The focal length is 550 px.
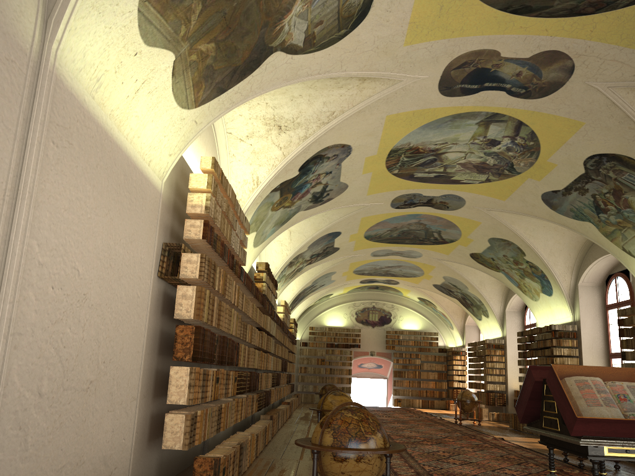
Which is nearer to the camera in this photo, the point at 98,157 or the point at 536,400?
the point at 98,157

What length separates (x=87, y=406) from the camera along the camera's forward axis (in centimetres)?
535

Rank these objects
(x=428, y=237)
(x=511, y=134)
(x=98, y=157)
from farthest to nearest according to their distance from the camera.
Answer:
(x=428, y=237) > (x=511, y=134) > (x=98, y=157)

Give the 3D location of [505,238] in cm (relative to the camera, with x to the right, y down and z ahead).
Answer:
(675, -36, 1973)

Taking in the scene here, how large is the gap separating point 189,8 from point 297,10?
1.89 meters

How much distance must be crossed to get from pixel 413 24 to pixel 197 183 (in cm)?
425

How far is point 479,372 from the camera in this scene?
27759 millimetres

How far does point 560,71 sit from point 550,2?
6.67 ft

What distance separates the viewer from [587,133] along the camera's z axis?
472 inches

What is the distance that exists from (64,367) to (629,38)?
9571 millimetres

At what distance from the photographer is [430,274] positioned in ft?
95.0

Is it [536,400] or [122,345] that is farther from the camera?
[536,400]

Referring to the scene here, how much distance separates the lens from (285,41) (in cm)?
777

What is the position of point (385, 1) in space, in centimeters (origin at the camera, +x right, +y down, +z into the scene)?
(98, -358, 796)

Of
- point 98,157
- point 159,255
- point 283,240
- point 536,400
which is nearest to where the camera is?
point 98,157

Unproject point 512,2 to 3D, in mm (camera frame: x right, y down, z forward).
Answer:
(3017, -3811, 8506)

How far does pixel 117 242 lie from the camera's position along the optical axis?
595 centimetres

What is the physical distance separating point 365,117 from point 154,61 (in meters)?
6.27

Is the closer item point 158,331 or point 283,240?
point 158,331

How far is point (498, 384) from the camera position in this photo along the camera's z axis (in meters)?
27.3

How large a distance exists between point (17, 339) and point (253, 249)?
10604 millimetres

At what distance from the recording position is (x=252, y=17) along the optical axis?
684 centimetres

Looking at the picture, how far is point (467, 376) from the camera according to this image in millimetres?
33895
